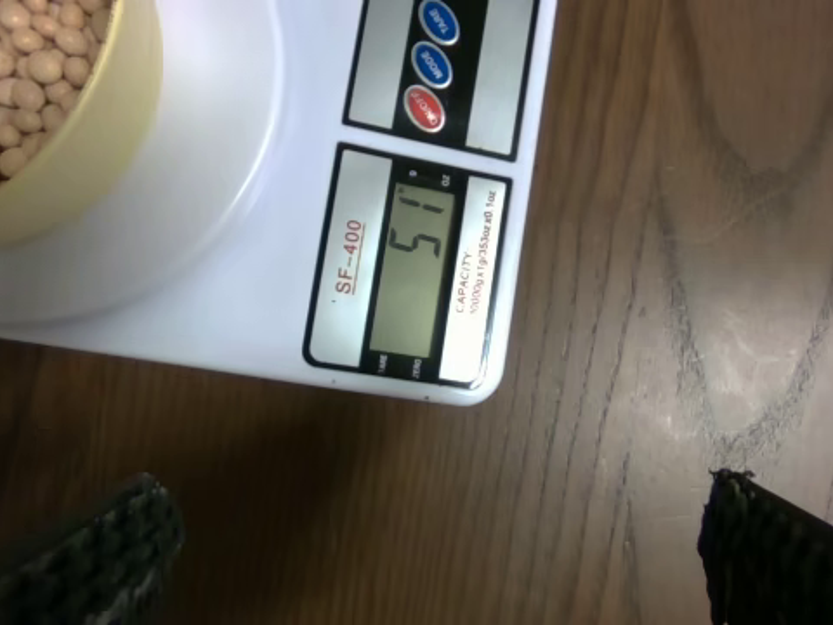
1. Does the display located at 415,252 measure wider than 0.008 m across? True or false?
True.
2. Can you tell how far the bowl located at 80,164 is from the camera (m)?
0.118 m.
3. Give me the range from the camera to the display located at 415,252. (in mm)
175 mm.
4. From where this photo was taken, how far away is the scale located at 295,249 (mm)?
167 mm.
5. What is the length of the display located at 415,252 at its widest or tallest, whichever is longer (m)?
0.051 m.
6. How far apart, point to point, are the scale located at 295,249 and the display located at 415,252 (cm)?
3.6 cm.
